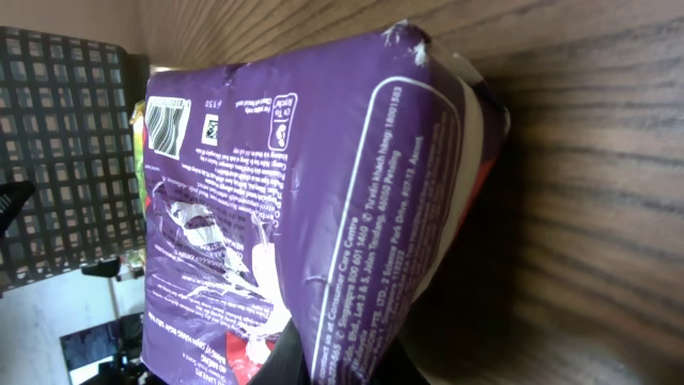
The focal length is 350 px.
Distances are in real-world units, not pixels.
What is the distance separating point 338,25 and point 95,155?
0.549 m

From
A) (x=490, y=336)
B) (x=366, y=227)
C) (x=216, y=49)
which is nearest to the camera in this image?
(x=366, y=227)

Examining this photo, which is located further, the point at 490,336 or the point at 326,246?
the point at 490,336

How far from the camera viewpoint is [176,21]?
37.8cm

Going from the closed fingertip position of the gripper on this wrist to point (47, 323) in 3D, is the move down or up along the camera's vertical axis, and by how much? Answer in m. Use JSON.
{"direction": "down", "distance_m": 1.043}

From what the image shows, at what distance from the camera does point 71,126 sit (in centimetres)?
51.4

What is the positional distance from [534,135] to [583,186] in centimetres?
1.6

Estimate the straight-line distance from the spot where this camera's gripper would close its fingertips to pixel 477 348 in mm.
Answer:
47

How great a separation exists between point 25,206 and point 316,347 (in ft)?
2.024

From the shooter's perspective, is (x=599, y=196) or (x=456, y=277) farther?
(x=456, y=277)

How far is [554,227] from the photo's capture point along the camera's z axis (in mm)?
84

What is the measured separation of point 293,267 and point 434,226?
2.9 cm

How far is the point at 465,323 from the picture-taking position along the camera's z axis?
11.0 centimetres

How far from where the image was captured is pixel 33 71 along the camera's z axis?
480mm

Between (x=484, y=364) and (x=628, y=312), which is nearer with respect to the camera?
(x=628, y=312)

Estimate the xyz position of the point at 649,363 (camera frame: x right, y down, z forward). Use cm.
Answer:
(6.5, 3.6, 7.2)

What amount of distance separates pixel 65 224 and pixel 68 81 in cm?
21.3

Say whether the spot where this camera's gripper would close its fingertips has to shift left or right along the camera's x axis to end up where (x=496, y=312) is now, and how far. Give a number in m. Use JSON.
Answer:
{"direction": "right", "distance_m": 0.046}

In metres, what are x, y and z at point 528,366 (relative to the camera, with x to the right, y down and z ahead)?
(0.052, 0.048, 0.094)

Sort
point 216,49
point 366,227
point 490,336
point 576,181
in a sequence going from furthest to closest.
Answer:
point 216,49
point 490,336
point 576,181
point 366,227

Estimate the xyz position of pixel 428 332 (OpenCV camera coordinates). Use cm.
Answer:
(3.2, 5.1, 12.4)

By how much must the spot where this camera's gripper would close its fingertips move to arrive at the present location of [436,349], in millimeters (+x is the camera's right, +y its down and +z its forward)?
(35, 21, 27)

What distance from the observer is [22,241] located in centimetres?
49.3

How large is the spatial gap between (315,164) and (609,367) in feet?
0.264

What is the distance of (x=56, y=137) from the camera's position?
50.4 centimetres

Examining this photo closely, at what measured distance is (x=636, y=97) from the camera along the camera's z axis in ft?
0.222

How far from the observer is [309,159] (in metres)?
0.068
